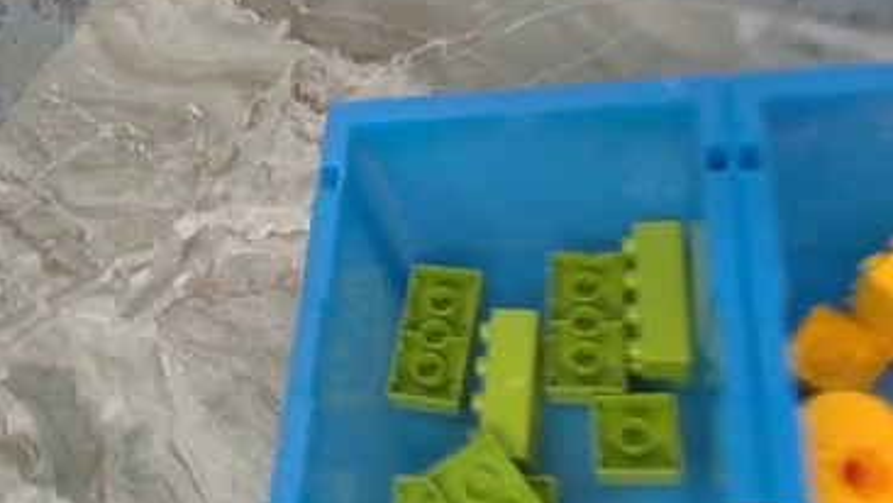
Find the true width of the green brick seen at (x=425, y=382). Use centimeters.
3.2 cm or so.

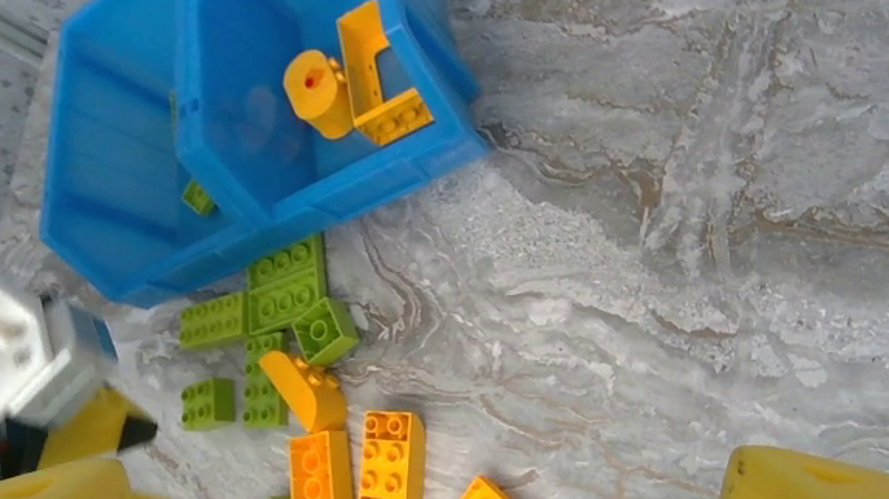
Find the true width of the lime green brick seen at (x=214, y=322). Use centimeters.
3.3 cm or so.

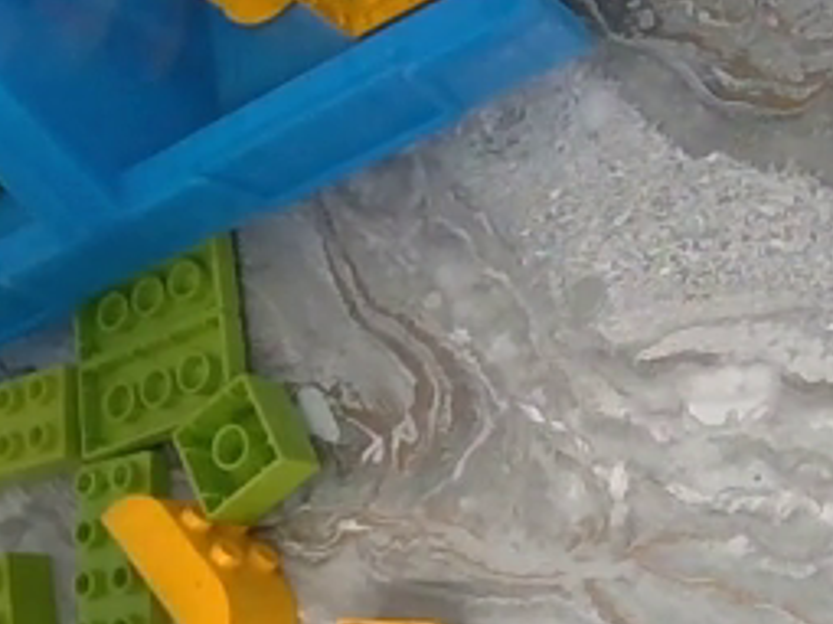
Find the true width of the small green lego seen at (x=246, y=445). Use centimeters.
3.7 cm or so.

